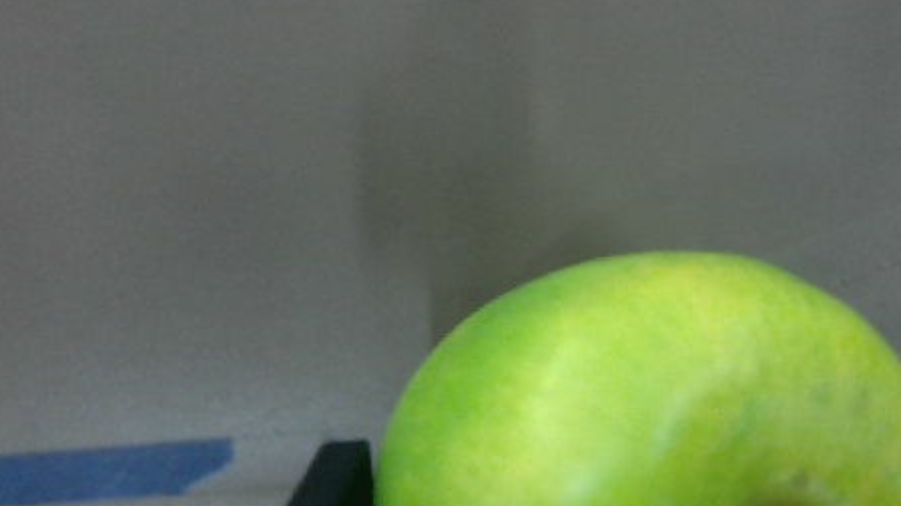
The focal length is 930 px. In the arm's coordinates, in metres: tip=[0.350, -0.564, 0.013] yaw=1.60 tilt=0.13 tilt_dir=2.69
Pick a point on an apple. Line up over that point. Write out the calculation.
Apple: pixel (661, 440)
Spot straight below the gripper: (652, 454)
Offset right in the image ≈ -0.004 m
Offset up in the image ≈ 0.015 m
Image right, in the arm's axes = (cos(yaw), sin(yaw)) = (cos(1.60), sin(1.60)) = (-0.029, 1.000)
Image up, in the arm's axes = (-sin(yaw), cos(yaw)) = (-1.000, -0.029)
Move = offset right * image right + offset up * image up = -0.004 * (-0.029, 1.000) + 0.015 * (-1.000, -0.029) = (-0.015, -0.004) m
Target = tip + move = (0.350, -0.564) + (-0.015, -0.004) = (0.335, -0.568) m
Length of the move = sqrt((-0.015)^2 + (-0.004)^2) = 0.016 m
Lined up to begin with (within 0.02 m)? 0.016 < 0.02, so yes
